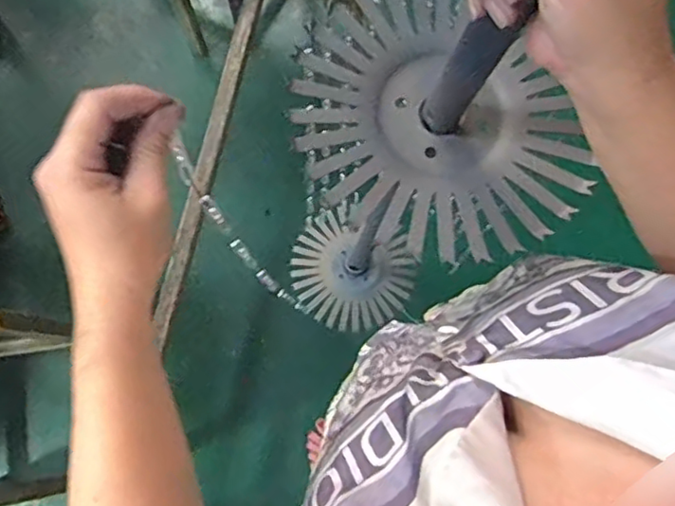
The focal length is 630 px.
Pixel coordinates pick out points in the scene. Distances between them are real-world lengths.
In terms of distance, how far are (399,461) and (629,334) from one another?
12.4 cm

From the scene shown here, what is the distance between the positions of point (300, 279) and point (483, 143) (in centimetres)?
64.9

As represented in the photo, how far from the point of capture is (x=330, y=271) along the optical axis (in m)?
1.037

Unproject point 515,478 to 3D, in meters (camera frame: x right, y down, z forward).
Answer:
(0.076, 0.097, 0.275)

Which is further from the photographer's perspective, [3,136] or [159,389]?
[3,136]

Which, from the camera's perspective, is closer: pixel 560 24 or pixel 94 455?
pixel 560 24

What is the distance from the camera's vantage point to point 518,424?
326mm

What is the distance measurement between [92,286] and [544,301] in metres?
0.241

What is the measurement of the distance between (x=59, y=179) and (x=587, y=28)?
24.7cm

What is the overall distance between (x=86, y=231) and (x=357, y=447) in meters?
0.181

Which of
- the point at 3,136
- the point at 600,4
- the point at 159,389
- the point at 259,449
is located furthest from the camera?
the point at 3,136

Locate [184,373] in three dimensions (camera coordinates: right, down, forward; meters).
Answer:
(-0.314, 0.248, 1.289)

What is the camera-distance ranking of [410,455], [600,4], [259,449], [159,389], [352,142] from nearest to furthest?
[600,4] → [410,455] → [159,389] → [352,142] → [259,449]

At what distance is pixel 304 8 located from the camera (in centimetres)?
151.3

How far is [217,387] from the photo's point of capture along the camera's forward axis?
131.3cm

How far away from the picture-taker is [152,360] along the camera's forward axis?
0.355m

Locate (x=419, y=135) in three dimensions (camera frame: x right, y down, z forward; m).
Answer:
(0.055, -0.079, 0.428)

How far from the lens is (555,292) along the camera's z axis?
0.350 m

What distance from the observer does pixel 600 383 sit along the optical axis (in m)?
0.274

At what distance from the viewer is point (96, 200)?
314 mm

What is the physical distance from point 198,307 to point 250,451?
1.043 ft

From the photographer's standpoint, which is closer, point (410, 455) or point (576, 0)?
point (576, 0)

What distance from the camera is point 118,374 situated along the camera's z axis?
0.335 meters
